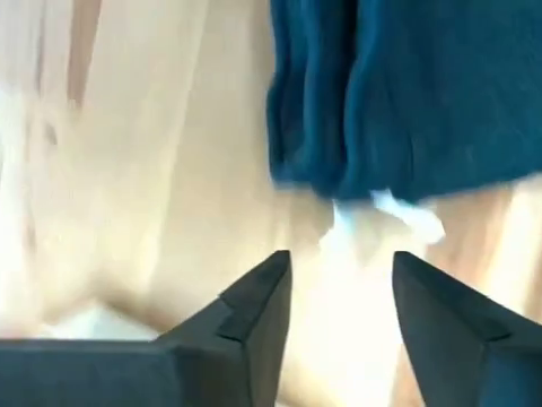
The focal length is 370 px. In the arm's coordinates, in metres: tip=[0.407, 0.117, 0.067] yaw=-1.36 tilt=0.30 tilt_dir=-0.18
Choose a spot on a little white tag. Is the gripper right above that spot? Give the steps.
Little white tag: at (414, 221)
Going straight down, the gripper lands at: (315, 233)
Offset right in the image: about 0.054 m
Offset up in the image: about 0.005 m
Image right, in the arm's axes = (cos(yaw), sin(yaw)) = (cos(-1.36), sin(-1.36)) = (0.209, -0.978)
Image up, in the arm's axes = (-sin(yaw), cos(yaw)) = (0.978, 0.209)
Move = offset right * image right + offset up * image up = 0.054 * (0.209, -0.978) + 0.005 * (0.978, 0.209) = (0.016, -0.052) m
New position = tip + move = (0.407, 0.117) + (0.016, -0.052) = (0.423, 0.065) m
Distance to move = sqrt(0.016^2 + (-0.052)^2) = 0.054 m
Lined up (within 0.02 m)? 0.054 >= 0.02, so no
